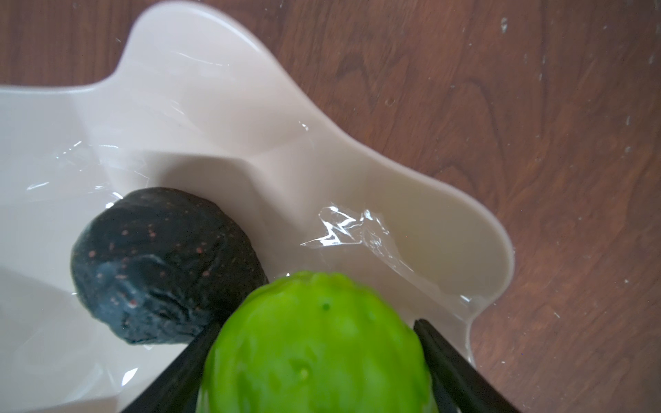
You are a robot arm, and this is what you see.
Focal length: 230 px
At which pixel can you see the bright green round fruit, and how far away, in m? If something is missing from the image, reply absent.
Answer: (314, 357), 0.062m
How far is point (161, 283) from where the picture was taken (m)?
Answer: 0.080m
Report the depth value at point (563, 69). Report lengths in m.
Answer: 0.114m
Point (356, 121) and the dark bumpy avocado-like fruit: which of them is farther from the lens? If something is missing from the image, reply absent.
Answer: point (356, 121)
